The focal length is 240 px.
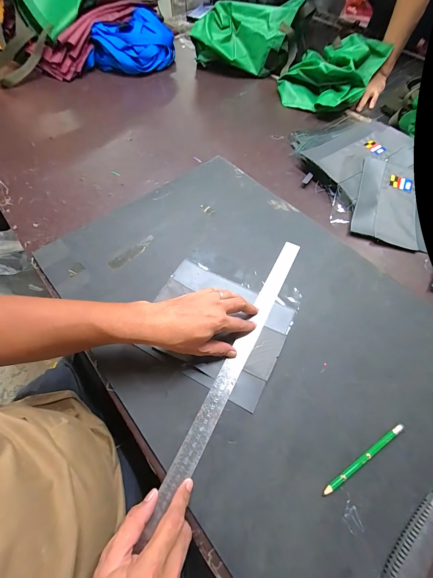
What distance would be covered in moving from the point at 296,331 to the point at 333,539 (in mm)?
244

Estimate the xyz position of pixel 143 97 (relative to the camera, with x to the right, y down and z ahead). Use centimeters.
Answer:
(-25.5, -66.6, 85.4)

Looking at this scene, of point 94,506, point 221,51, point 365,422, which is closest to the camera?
point 94,506

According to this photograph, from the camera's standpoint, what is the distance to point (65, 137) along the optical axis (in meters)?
0.697

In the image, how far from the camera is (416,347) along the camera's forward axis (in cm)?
38.3

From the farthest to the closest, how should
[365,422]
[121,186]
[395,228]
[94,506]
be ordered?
[121,186] → [395,228] → [365,422] → [94,506]

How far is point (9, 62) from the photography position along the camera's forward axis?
0.851 m

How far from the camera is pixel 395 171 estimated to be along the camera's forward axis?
0.561 m

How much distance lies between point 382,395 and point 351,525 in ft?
0.525

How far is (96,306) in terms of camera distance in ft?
1.033

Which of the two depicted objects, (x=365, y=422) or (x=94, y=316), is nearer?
(x=94, y=316)

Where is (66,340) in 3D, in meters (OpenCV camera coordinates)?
(-0.181, 0.062, 0.296)

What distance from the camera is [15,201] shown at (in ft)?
1.787

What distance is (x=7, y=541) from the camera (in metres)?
0.198

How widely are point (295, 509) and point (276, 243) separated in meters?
0.402

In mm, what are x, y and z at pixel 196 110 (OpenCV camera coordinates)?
(-65, -569, 782)

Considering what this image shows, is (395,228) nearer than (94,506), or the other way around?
(94,506)

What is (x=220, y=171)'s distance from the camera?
59.3 cm

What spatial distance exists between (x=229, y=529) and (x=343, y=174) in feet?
2.162

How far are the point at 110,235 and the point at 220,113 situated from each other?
542 millimetres

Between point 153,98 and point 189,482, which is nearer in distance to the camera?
point 189,482

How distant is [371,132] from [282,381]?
67.1cm

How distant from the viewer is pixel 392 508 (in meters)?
0.287
